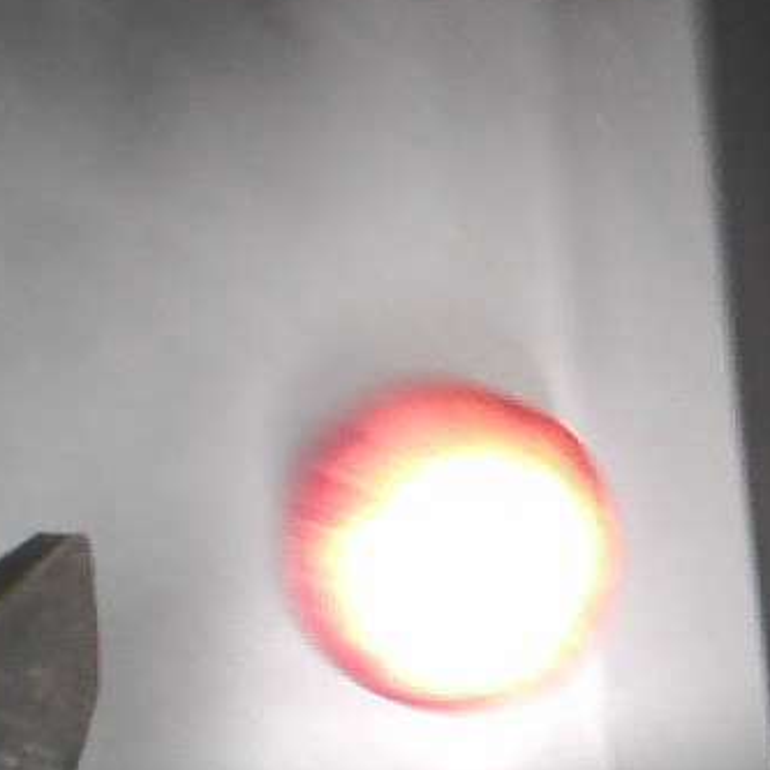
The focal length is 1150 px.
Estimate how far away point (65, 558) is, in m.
0.109
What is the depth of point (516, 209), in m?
0.323
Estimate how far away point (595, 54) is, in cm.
32.6
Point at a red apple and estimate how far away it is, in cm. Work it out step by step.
Location: (452, 546)
Edges: (379, 691), (522, 404)
Size in the image = √((522 - 379)² + (691 - 404)²) = 321 px
True size ≈ 7.1 cm
Distance from the camera = focal length × true size / size in the image = 1150 × 7.1 / 321 = 25.4 cm
